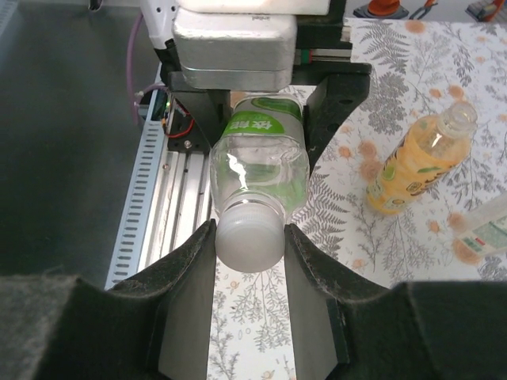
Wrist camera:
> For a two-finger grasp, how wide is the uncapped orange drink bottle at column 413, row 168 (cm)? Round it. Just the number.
6
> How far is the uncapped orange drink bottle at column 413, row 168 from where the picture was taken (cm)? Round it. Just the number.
34
